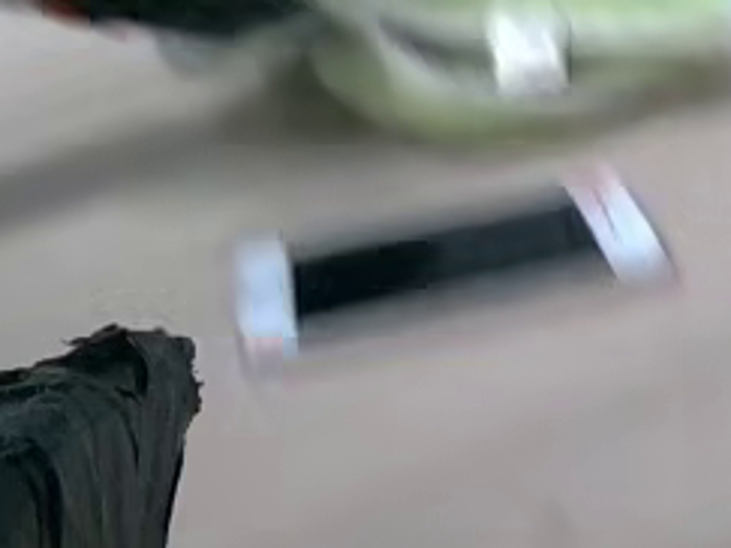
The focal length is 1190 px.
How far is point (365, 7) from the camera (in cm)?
40.4
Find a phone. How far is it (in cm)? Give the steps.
Pixel: (585, 230)
Opposite edges: (238, 308), (647, 221)
Apparent span = √((647 - 238)² + (308 - 221)²) = 418 px
Actual span ≈ 12.0 cm
Depth = focal length · actual span / apparent span = 1190 · 12.0 / 418 = 34.2 cm
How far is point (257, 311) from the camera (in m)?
0.339
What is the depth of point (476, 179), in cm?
38.7
